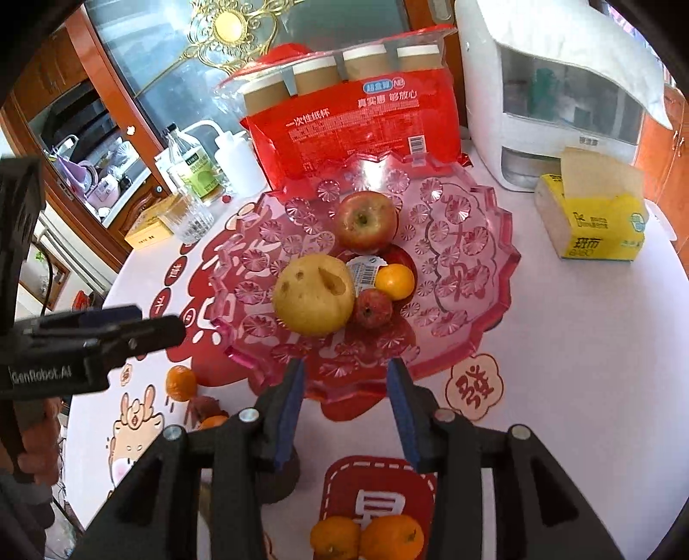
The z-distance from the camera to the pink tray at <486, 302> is 15cm.
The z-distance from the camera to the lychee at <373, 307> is 21cm.
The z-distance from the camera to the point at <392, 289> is 22cm.
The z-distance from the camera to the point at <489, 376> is 19cm.
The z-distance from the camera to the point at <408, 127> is 27cm.
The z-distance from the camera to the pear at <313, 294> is 19cm.
